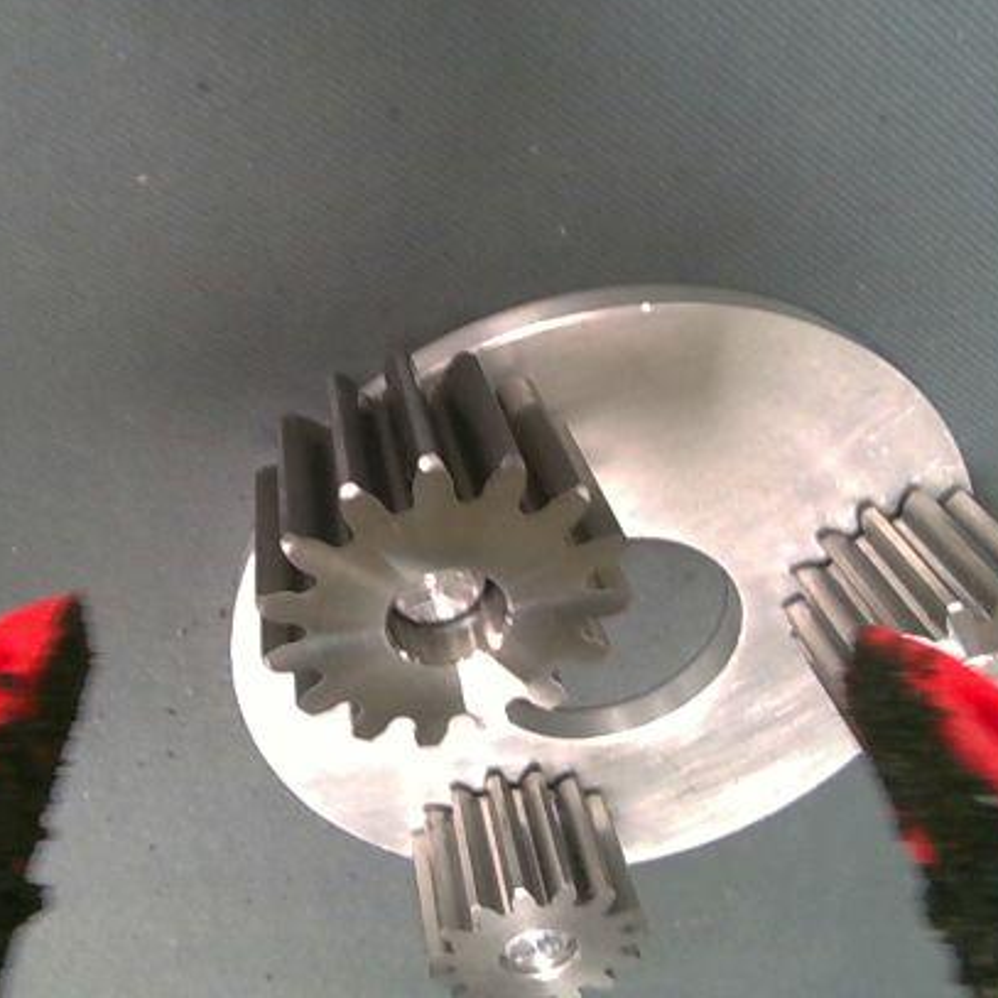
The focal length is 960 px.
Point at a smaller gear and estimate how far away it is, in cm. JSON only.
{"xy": [530, 913], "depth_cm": 17.9}
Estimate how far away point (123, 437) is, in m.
0.154
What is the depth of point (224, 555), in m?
0.169
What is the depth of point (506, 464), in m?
0.114
